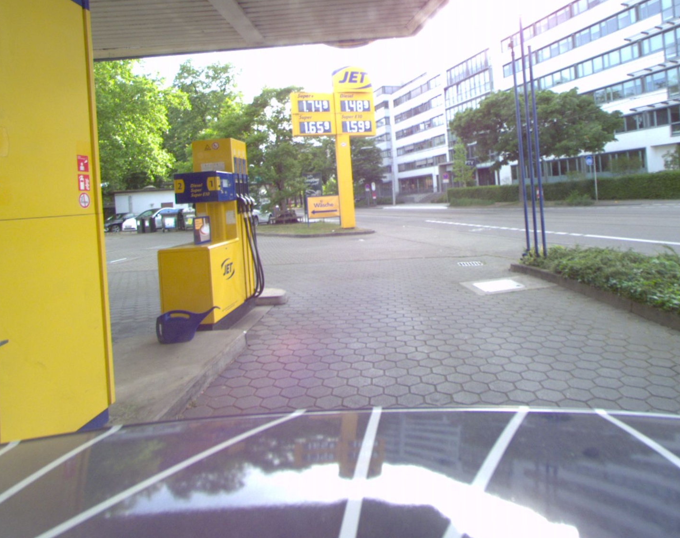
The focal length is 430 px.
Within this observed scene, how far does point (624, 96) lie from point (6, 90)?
4464 centimetres

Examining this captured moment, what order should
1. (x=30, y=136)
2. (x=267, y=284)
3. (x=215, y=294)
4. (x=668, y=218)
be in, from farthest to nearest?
(x=668, y=218) > (x=267, y=284) > (x=215, y=294) > (x=30, y=136)

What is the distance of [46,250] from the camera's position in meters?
2.55

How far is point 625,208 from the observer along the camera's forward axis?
2289 centimetres

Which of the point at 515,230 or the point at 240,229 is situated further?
the point at 515,230

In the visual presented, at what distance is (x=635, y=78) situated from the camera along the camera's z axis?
109 ft

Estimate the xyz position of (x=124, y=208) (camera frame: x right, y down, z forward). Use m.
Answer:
(-17.47, -5.16, 37.05)

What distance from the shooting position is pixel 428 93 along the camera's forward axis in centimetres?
6599

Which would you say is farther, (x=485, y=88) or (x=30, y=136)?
(x=485, y=88)

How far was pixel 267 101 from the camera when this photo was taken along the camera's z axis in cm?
2479

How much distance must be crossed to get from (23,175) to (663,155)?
142 ft

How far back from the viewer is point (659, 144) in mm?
32761

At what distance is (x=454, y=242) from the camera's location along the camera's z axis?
1518 centimetres

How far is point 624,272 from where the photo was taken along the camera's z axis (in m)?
6.02

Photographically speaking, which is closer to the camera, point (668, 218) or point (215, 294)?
point (215, 294)

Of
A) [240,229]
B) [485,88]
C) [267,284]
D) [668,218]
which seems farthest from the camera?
[485,88]

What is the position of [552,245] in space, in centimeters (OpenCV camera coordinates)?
(648, -69, 1268)

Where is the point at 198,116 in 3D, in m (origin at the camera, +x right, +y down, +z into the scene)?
(-18.67, -20.30, 57.03)

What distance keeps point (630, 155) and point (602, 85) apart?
723 cm

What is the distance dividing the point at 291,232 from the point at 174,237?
7.31m

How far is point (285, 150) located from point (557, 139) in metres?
19.4

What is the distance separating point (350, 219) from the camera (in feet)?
68.1

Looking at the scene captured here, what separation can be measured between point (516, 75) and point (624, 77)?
36.9 metres
